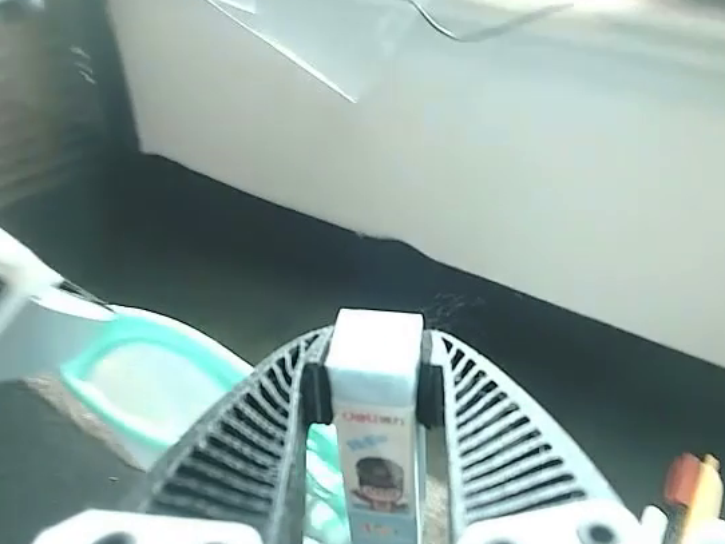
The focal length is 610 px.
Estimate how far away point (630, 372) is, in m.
0.496
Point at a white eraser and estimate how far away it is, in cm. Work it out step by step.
Pixel: (373, 455)
Opposite edges: (336, 431), (418, 432)
Size in pixels = sqrt((418 - 336)^2 + (432 - 431)^2) = 82 px
Real size ≈ 1.7 cm
Depth = focal length * real size / size in pixels = 610 * 1.7 / 82 = 12.6 cm
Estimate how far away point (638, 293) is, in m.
0.494
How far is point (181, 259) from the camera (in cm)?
64.9
